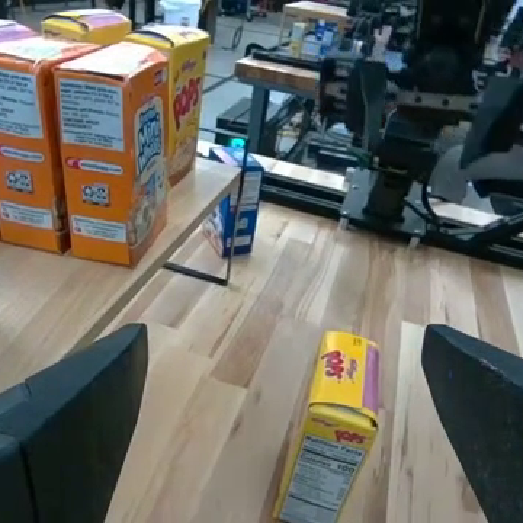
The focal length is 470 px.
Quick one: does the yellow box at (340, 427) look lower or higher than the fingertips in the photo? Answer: lower
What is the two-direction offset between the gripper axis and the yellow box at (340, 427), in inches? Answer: 1.7 to the right, 4.8 down
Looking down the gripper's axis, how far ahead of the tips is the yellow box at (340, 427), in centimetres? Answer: 12.4
